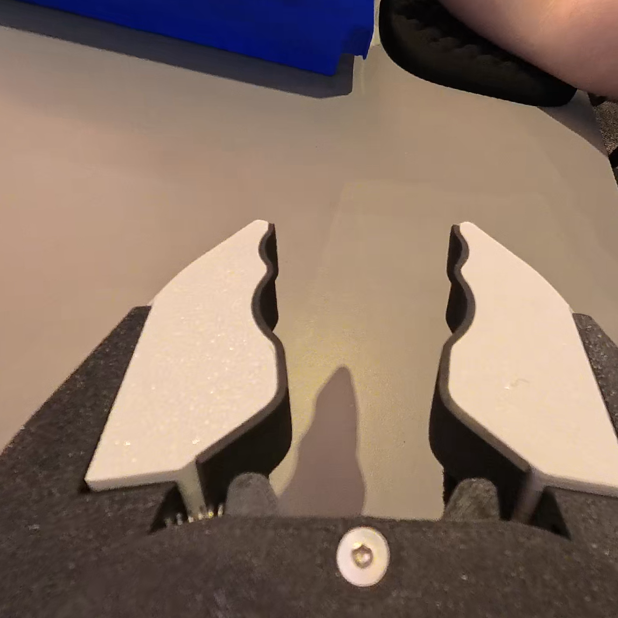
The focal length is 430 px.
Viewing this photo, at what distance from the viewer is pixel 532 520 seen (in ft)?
0.216

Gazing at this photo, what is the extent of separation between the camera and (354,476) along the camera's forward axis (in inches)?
8.45

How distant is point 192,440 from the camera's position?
0.236ft

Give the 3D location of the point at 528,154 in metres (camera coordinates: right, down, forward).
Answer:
(0.175, -0.123, 0.308)

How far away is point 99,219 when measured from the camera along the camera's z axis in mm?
242

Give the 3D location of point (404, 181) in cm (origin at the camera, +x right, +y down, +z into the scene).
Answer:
(6.7, -8.9, 28.1)

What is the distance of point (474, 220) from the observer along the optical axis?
27.8cm

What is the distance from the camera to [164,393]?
7.9 cm

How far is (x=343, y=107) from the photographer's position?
297mm

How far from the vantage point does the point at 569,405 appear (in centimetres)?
7.0

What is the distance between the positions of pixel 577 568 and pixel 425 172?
0.275 metres

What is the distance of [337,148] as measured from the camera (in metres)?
0.282

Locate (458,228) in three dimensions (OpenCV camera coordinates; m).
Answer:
(0.043, -0.023, 0.115)
